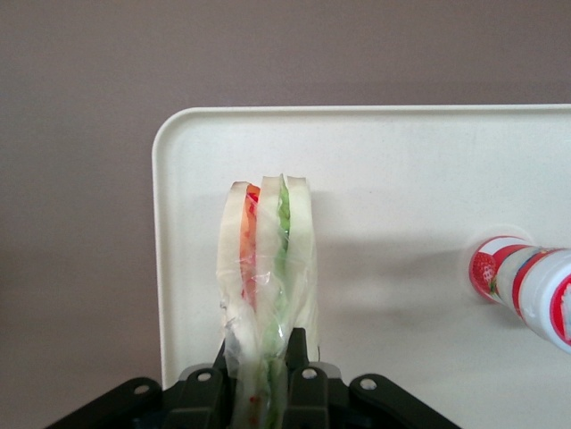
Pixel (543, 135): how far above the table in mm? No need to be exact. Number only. 0
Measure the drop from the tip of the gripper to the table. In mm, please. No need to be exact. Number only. 102
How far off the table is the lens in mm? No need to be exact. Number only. 259
